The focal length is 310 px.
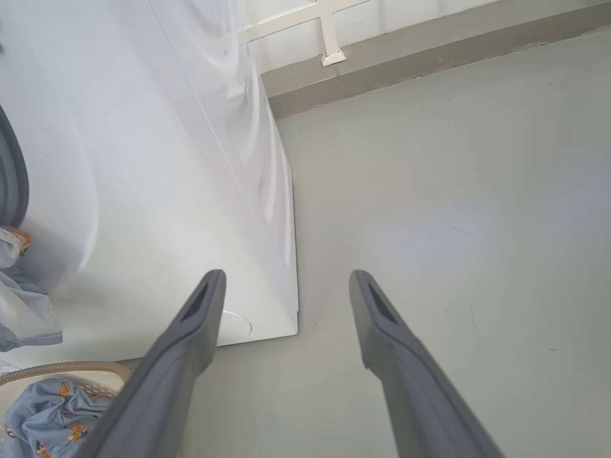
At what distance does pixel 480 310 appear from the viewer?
1.309ft

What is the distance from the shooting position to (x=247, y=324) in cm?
39.3

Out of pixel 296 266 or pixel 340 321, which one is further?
pixel 296 266

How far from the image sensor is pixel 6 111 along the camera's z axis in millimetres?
193

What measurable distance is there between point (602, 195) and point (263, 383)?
0.537 m

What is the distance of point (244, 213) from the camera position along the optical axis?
0.932 ft

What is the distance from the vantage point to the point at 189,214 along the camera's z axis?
0.246 meters

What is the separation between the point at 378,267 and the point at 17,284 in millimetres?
441

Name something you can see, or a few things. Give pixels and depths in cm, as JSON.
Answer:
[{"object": "white bracket", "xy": [331, 56], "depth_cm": 83.3}]

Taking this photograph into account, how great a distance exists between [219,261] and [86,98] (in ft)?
0.553

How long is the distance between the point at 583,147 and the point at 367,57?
519 millimetres

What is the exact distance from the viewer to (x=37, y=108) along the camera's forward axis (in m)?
0.192

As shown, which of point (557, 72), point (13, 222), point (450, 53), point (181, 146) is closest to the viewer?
point (181, 146)

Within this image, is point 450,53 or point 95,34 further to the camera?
point 450,53

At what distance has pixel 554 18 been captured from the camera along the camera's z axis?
733 mm

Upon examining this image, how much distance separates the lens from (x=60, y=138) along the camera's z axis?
0.680 feet

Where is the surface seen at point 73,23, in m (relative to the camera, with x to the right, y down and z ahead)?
(-0.121, -0.108, 0.147)

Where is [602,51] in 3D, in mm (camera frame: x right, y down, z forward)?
(645, -386, 685)
